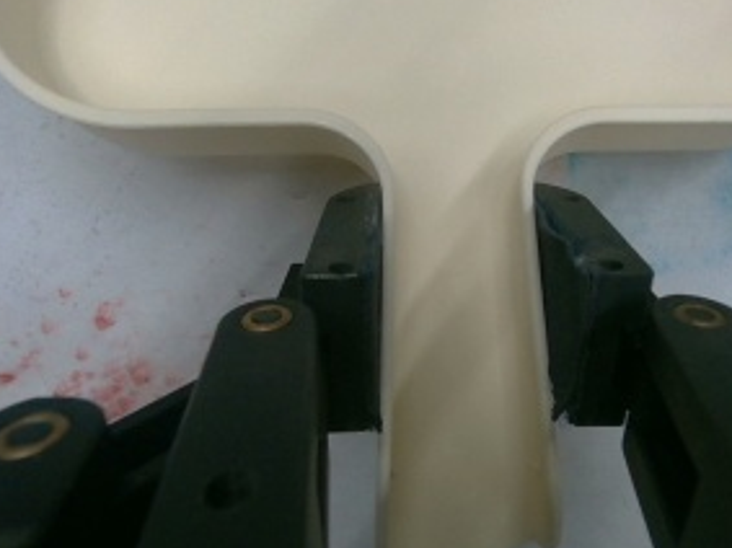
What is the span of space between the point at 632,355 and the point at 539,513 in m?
0.038

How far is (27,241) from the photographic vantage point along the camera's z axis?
135 mm

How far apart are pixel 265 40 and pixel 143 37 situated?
0.080 feet

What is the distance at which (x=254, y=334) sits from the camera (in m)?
0.065

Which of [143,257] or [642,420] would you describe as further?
[143,257]

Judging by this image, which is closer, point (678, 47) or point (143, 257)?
point (678, 47)

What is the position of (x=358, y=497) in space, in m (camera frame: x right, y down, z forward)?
(-0.001, 0.047, 0.120)

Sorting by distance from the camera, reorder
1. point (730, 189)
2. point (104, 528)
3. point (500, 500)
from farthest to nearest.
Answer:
point (730, 189)
point (500, 500)
point (104, 528)

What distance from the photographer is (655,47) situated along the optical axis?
105mm

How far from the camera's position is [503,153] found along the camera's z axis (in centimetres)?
10.4

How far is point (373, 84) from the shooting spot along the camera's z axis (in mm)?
112

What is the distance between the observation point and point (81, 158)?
0.135m

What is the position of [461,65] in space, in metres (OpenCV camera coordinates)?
(0.019, -0.042, 0.110)

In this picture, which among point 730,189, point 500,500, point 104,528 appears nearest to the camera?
point 104,528

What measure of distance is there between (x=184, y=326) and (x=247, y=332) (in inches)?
2.64

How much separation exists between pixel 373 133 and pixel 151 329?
6.5 centimetres

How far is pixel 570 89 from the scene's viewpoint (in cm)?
10.6

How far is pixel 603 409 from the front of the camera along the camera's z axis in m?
0.072

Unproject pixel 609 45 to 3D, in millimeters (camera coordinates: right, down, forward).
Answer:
(48, -46, 107)

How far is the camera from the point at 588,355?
71 millimetres

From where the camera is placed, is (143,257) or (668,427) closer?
(668,427)

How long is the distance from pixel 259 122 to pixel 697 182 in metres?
0.096
